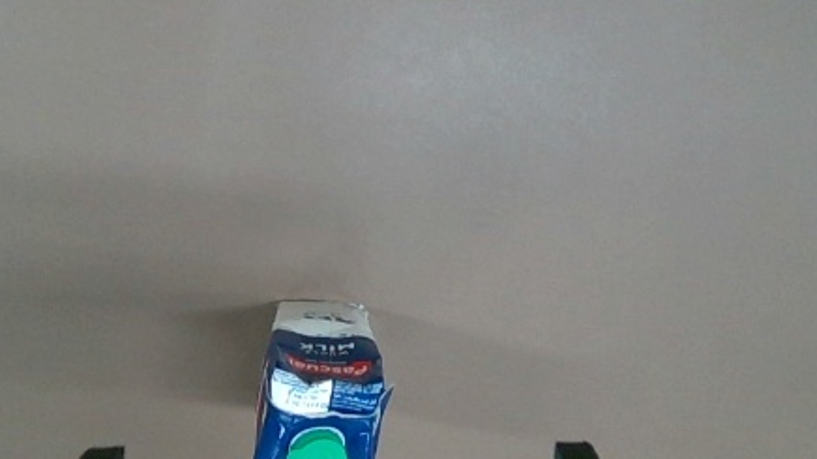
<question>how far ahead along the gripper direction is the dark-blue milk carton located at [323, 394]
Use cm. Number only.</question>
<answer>23.9</answer>
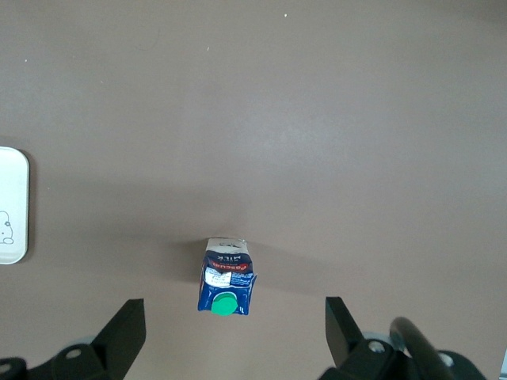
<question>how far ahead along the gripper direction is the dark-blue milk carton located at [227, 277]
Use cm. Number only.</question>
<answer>23.6</answer>
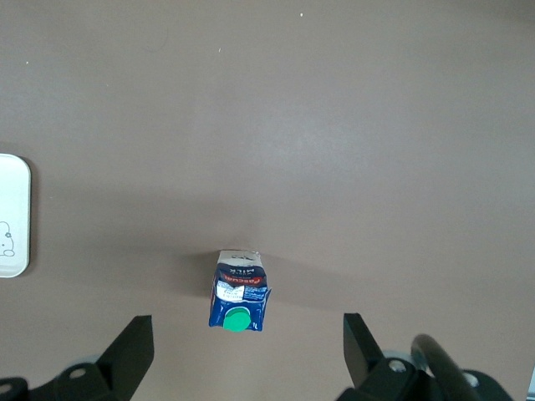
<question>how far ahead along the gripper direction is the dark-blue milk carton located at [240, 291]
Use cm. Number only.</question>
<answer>23.6</answer>
